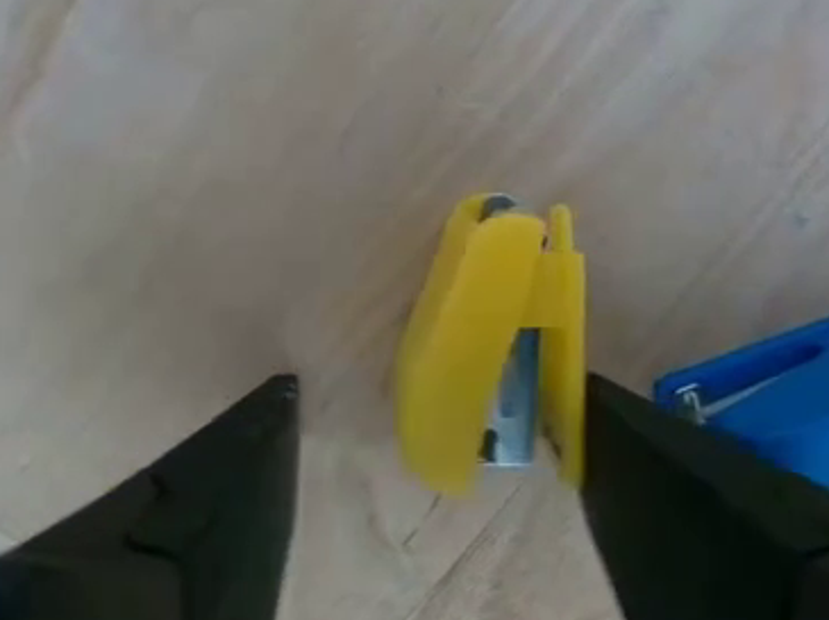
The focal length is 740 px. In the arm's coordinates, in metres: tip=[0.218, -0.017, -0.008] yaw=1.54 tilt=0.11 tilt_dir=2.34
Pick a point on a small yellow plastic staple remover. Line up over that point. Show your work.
Small yellow plastic staple remover: pixel (493, 346)
Going straight down, the gripper lands at: (430, 399)
Offset right in the picture ~ 0.006 m
Offset up in the picture ~ 0.014 m
Picture right, in the arm's axes = (cos(yaw), sin(yaw)) = (cos(1.54), sin(1.54)) = (0.031, 1.000)
Picture up, in the arm's axes = (-sin(yaw), cos(yaw)) = (-1.000, 0.031)
Move = offset right * picture right + offset up * picture up = 0.006 * (0.031, 1.000) + 0.014 * (-1.000, 0.031) = (-0.014, 0.006) m
Goal = tip + move = (0.218, -0.017) + (-0.014, 0.006) = (0.204, -0.011) m
Distance to move = sqrt((-0.014)**2 + 0.006**2) = 0.015 m
Lined up already (within 0.02 m)? 0.015 < 0.02, so yes
